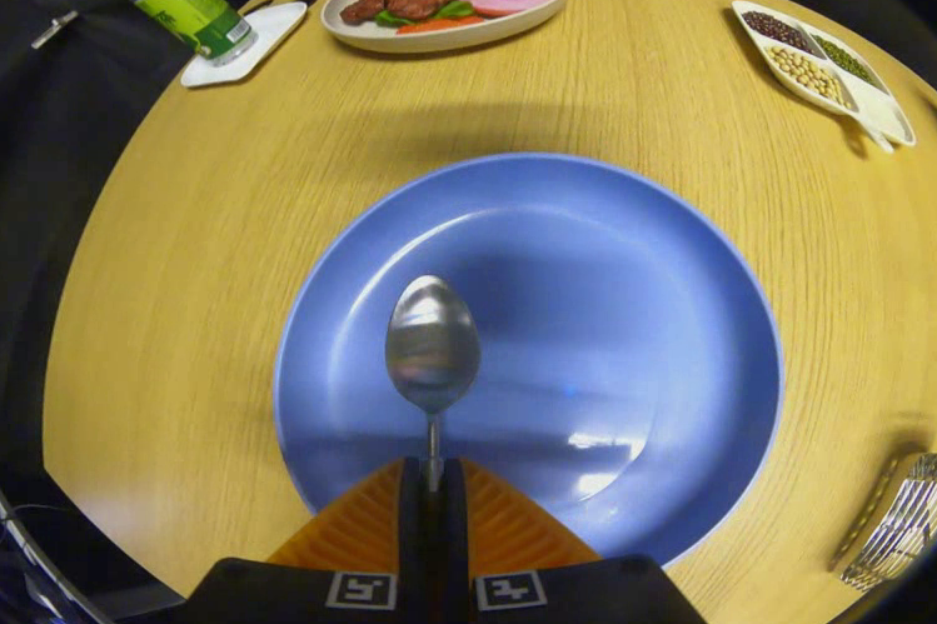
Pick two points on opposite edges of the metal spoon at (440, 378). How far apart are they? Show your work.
Actual size ≈ 3.3 cm
Edge pixels: (400, 393), (478, 366)
Apparent size = √((478 − 400)² + (393 − 366)²) = 83 px
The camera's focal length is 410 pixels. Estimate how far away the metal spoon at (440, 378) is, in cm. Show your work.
Depth = focal length × actual size ÷ apparent size = 410 × 3.3 ÷ 83 = 16.3 cm
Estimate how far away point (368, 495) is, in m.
0.113
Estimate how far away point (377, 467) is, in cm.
16.9
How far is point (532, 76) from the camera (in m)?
0.217
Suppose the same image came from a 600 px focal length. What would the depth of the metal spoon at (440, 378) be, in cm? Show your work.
Depth = focal length × actual size ÷ apparent size = 600 × 3.3 ÷ 83 = 23.9 cm
